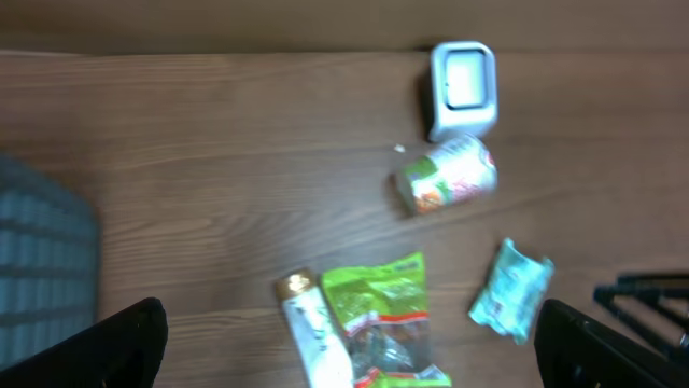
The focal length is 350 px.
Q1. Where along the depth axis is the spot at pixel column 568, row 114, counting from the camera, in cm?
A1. ~59.4 centimetres

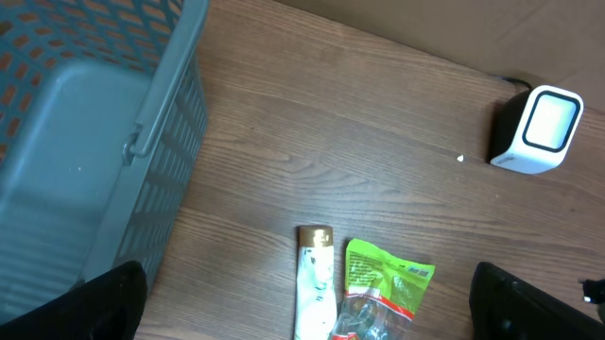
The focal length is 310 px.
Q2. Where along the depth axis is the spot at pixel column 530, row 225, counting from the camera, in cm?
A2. ~51.8 centimetres

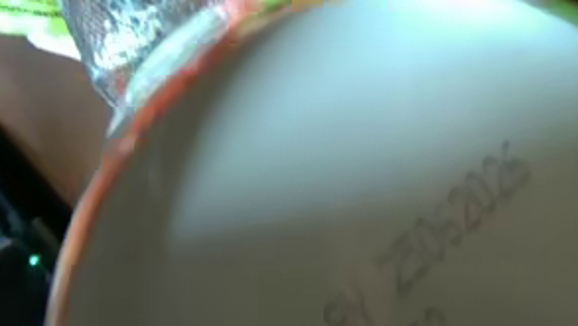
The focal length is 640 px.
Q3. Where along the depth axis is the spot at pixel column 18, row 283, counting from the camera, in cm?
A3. ~43.7 centimetres

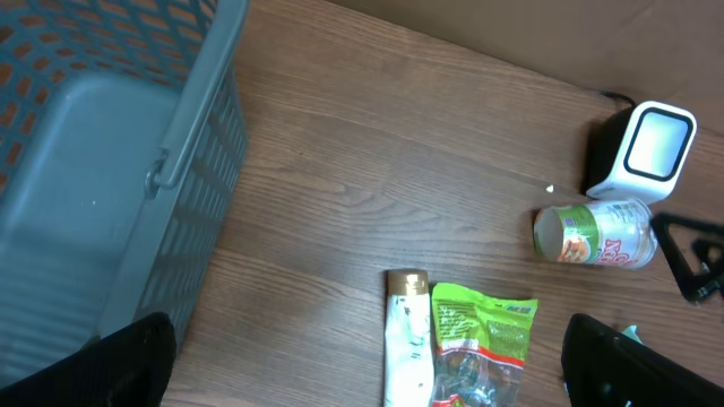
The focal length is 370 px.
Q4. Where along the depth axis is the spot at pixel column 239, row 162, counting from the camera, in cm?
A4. ~43.9 centimetres

